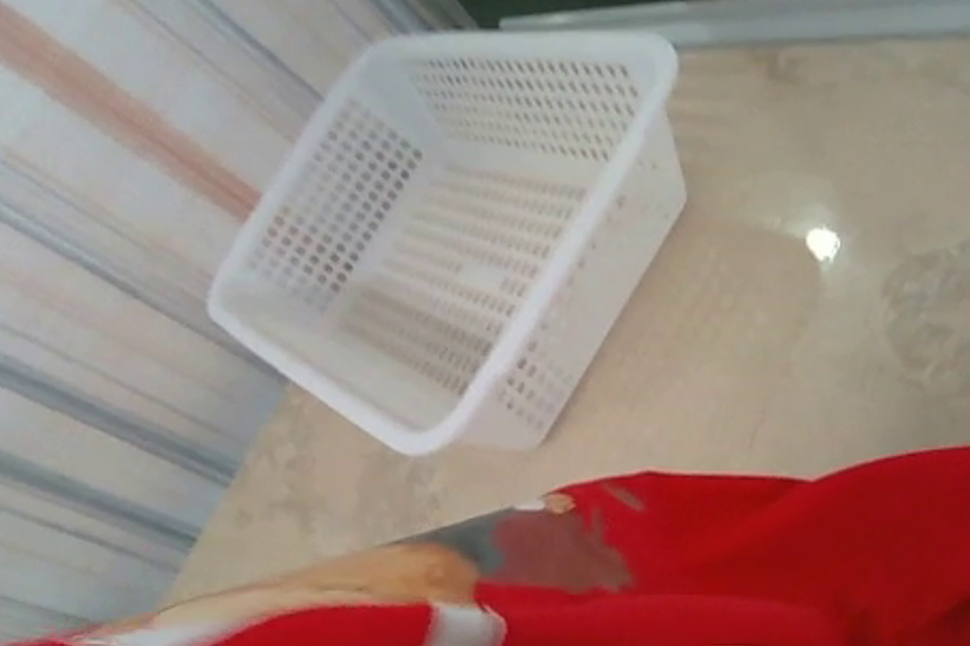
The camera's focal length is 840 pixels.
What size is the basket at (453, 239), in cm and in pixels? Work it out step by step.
True span ≈ 26.8 cm
Edges: (345, 414), (574, 32)
Span in the image = √((574 − 345)² + (414 − 32)²) = 445 px
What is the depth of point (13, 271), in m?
0.661
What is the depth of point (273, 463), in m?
0.712
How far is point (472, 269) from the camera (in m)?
0.633
